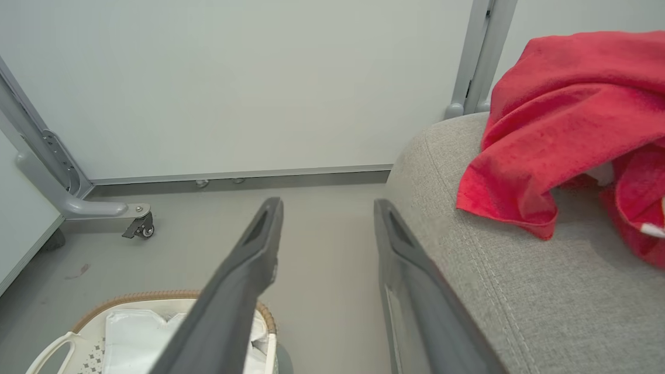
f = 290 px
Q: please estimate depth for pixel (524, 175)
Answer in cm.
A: Roughly 20.8 cm.
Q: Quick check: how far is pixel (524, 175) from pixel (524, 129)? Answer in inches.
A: Roughly 1.8 in.
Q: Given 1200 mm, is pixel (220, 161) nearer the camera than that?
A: Yes.
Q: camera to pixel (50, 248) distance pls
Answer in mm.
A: Roughly 656 mm.
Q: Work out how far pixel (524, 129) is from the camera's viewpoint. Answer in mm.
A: Roughly 231 mm.
